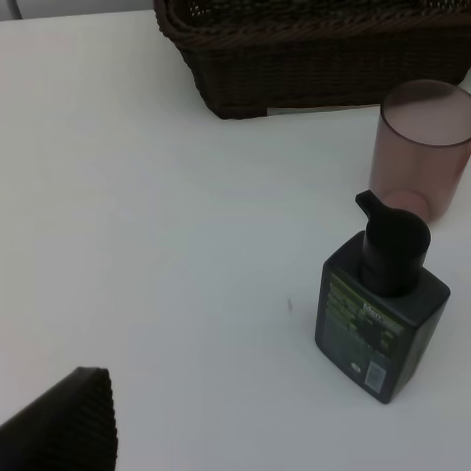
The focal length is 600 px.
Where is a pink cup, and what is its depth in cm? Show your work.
Pixel: (427, 148)
Edges: (378, 127), (465, 165)
Apparent size = √((465 - 378)² + (165 - 127)²) = 95 px
Actual size ≈ 6.9 cm
Depth = focal length · actual size / apparent size = 600 · 6.9 / 95 = 43.6 cm
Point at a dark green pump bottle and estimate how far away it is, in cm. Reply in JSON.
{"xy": [381, 303], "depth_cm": 31.6}
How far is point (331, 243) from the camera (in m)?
0.483
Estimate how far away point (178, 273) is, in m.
0.461
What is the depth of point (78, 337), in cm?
42.5
